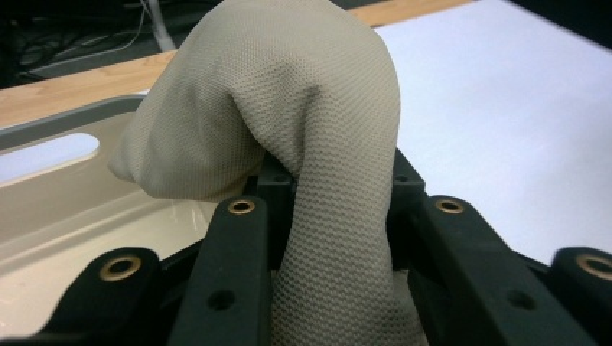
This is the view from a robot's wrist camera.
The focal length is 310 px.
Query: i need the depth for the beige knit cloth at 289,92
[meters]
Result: Somewhere near 0.083 m.
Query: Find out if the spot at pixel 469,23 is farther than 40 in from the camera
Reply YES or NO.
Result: NO
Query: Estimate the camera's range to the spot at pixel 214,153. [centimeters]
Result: That's 10.3 cm.
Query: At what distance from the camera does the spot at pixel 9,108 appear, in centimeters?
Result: Roughly 35.6 cm.
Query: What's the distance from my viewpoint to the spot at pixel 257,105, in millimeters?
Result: About 85 mm from the camera.
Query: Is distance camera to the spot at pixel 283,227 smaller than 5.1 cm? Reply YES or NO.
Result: NO
